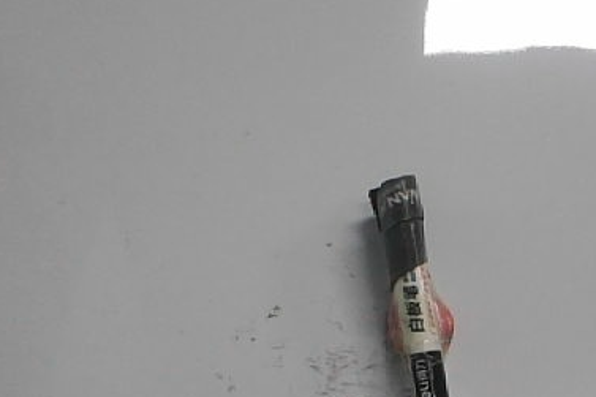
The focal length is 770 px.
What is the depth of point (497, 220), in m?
0.369
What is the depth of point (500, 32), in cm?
38.8
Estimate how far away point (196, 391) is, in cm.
34.7
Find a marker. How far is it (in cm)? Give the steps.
Location: (421, 323)
Edges: (391, 338), (452, 329)
Size in the image = sqrt((452 - 391)**2 + (338 - 329)**2) = 62 px
True size ~ 2.8 cm
Depth = focal length * true size / size in the image = 770 * 2.8 / 62 = 34.8 cm
